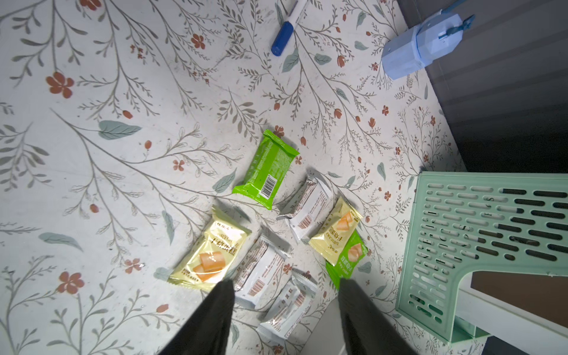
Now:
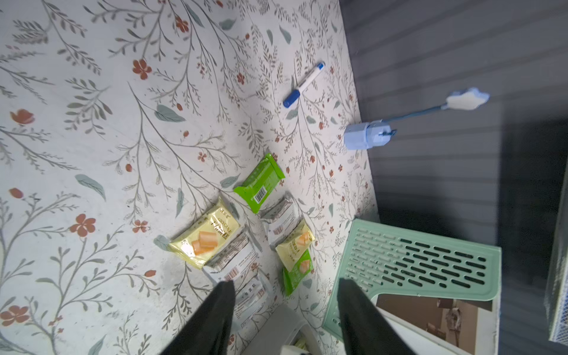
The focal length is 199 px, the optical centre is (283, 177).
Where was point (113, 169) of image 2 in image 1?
[77, 215]
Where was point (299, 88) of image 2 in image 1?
[289, 18]
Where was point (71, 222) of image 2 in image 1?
[56, 284]
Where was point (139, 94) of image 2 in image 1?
[71, 118]
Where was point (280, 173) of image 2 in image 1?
[291, 150]
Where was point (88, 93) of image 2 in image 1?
[11, 140]
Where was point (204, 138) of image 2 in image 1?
[174, 142]
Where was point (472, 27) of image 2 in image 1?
out of view
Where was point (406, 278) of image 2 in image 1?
[521, 248]
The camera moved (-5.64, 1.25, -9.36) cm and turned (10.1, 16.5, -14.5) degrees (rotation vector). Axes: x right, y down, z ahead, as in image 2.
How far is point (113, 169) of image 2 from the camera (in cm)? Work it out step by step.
Match in image 1: (77, 215)
Lens distortion: small
Corrected for the turn = (77, 215) rotated by (-10.1, -16.5, 14.5) degrees = (-124, 189)
Parallax in x = -124 − 113 = -237 px
Pixels from centre = -124 − 283 = -407 px
Depth = (focal length × move right − pixels from centre × move ahead) ÷ parallax = (199 × (-5.64) − (-407) × (-9.36)) ÷ (-237) = (-1122.36 − 3809.52) ÷ (-237) = -4931.88 ÷ (-237) = 20.8 cm
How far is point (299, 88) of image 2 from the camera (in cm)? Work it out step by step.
Match in image 1: (289, 18)
Lens distortion: small, but non-square pixels can throw off triangulation
Depth ≈ 37.2 cm
